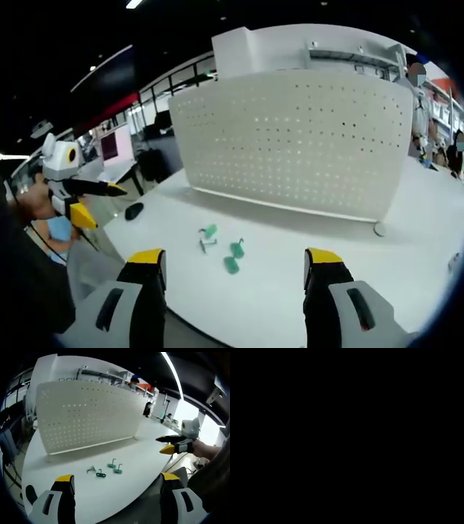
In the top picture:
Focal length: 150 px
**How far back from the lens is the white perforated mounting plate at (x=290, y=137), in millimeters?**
329 millimeters.

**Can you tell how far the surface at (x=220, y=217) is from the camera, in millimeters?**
449 millimeters.

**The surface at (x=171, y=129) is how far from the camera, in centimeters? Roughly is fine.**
274 centimeters.

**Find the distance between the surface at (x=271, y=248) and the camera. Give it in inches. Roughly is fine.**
13 inches.

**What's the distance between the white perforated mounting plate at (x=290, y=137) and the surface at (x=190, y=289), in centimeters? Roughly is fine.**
40 centimeters.

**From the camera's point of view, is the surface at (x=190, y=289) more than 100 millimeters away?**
Yes.

